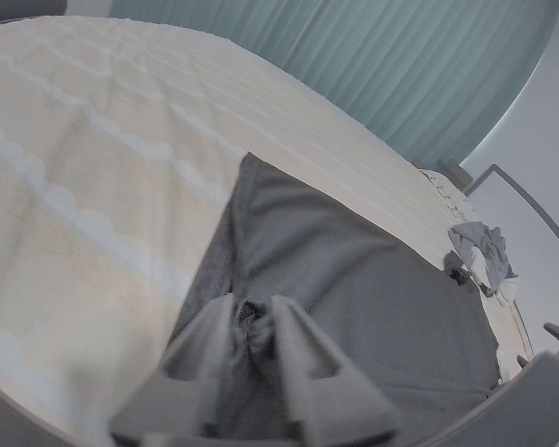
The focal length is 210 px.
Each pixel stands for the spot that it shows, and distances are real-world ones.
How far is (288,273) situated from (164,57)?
41.4cm

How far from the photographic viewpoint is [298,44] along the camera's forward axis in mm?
1090

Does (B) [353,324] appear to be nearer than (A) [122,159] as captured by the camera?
No

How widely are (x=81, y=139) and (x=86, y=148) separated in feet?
0.038

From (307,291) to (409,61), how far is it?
1.662 meters

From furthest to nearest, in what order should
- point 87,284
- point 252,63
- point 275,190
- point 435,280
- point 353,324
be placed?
1. point 252,63
2. point 435,280
3. point 275,190
4. point 353,324
5. point 87,284

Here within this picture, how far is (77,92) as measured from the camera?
12.0 cm

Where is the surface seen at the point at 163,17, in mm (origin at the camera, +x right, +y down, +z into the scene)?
(-835, -1540, 972)

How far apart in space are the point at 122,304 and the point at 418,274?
306mm

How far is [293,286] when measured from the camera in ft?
0.447

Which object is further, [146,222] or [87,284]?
[146,222]

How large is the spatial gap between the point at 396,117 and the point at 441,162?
59.6 cm

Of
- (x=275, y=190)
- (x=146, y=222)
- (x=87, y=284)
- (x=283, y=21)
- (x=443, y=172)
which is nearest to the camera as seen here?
(x=87, y=284)

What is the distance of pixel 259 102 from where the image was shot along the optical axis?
14.08 inches

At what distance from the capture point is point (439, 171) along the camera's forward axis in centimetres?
156.7

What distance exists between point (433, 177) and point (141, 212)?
1.644 m

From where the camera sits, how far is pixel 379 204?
1.179 feet

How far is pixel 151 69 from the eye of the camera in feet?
0.725

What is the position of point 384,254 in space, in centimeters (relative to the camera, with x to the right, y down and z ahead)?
(11.8, 3.7, 23.1)

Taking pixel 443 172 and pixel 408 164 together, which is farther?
pixel 443 172

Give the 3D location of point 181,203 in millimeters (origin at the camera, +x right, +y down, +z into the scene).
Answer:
(-66, -13, 132)

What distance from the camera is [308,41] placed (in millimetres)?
1070

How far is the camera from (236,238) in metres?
0.137
